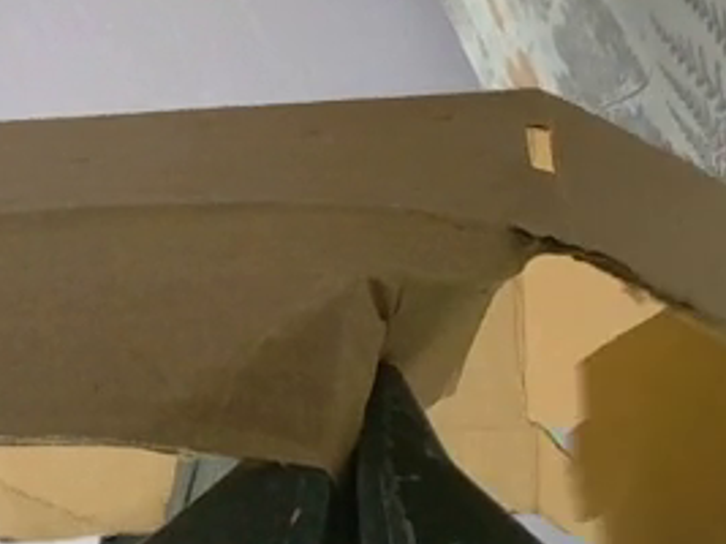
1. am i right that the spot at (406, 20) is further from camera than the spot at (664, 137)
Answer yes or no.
Yes
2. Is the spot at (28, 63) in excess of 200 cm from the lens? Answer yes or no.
No
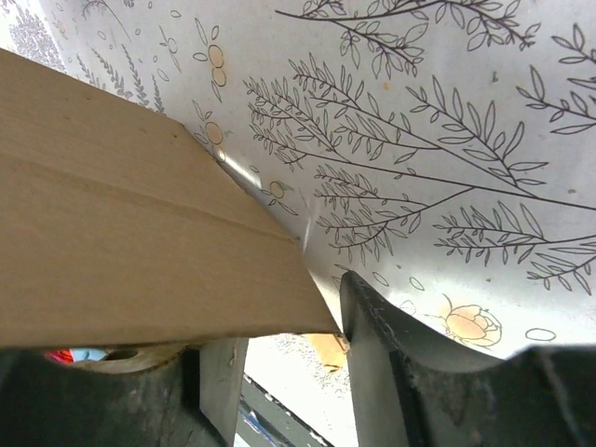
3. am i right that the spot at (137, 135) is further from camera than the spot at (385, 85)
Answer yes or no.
Yes
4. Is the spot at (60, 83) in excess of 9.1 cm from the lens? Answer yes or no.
Yes
